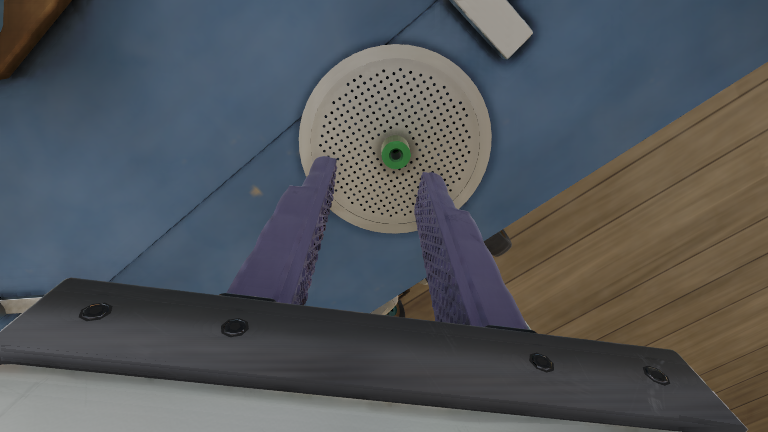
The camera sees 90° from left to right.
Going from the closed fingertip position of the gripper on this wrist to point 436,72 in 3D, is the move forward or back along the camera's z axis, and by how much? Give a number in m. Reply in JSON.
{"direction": "forward", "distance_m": 0.023}

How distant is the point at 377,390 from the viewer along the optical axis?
0.063m

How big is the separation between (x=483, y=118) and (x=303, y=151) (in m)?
0.117

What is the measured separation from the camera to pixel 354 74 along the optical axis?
0.758 ft

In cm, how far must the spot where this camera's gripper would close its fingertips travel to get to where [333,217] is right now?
7.6

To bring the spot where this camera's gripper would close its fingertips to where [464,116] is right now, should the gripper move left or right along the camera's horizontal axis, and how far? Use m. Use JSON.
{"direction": "right", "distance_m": 0.055}

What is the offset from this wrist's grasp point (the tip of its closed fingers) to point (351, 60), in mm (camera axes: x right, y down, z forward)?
(-15, -75, 19)

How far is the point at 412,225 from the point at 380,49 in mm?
118

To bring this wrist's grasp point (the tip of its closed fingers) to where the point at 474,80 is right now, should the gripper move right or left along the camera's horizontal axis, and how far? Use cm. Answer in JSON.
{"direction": "right", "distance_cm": 5.9}

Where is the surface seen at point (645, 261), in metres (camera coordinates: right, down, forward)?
(0.848, 0.147, 1.246)

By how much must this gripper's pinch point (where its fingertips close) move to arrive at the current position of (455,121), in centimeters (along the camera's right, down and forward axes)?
(4.9, -4.4, 3.6)

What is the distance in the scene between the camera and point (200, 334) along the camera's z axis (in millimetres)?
67

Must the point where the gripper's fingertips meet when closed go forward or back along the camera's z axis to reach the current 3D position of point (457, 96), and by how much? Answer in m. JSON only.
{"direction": "forward", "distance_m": 0.030}

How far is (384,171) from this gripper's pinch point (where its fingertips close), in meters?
0.053

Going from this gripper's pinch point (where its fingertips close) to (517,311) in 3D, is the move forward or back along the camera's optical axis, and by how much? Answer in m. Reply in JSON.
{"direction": "back", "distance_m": 0.101}

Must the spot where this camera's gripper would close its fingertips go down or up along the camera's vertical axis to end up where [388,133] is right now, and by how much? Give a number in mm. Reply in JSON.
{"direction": "up", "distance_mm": 37}

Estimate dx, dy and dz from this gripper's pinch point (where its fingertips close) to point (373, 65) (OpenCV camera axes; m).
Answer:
(-0.002, -0.073, 0.021)

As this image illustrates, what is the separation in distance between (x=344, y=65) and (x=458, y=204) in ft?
0.387

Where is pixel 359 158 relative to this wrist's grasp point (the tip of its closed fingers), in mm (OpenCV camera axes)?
(-12, -22, 46)

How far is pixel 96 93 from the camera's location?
0.236 metres
